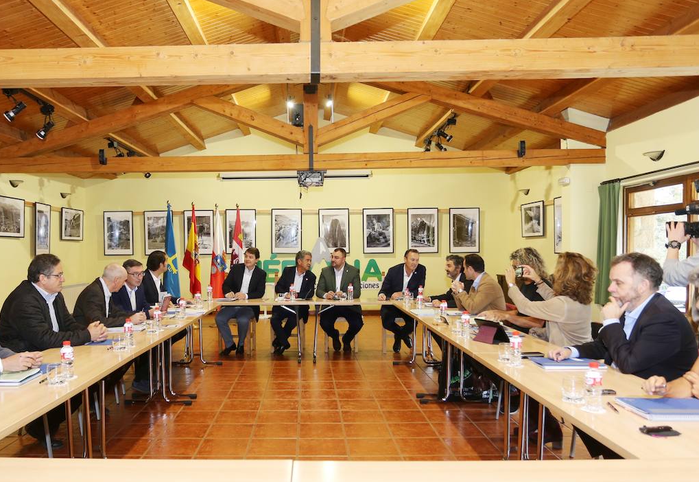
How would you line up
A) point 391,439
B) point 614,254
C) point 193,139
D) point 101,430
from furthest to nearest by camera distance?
point 193,139 → point 614,254 → point 391,439 → point 101,430

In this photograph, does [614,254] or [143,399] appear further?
[614,254]

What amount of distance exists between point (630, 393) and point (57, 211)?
9.38 meters

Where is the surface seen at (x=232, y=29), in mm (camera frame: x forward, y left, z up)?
(6452, 1478, 2642)

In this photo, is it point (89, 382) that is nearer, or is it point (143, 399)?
point (89, 382)

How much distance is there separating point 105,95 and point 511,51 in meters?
5.44

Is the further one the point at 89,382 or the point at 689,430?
the point at 89,382

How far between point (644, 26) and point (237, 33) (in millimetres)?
4513

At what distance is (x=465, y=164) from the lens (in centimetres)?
803

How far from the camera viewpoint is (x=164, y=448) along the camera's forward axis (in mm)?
3510

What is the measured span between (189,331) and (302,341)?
1.44m

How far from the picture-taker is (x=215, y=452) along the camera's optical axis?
136 inches

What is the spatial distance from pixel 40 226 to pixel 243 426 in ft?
20.9

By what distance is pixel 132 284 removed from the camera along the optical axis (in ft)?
16.4

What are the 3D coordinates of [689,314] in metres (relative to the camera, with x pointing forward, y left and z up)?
(5.65, -3.52, -0.77)

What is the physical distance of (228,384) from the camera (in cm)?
518

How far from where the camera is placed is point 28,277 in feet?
11.4

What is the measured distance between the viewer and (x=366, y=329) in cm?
894

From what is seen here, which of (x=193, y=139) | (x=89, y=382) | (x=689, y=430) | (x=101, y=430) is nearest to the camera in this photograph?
(x=689, y=430)

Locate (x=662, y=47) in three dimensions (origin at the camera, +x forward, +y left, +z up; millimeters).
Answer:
(4005, -2275, 1405)

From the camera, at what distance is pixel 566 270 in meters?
3.67

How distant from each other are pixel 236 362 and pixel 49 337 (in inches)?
119

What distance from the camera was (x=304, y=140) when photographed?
7758 millimetres
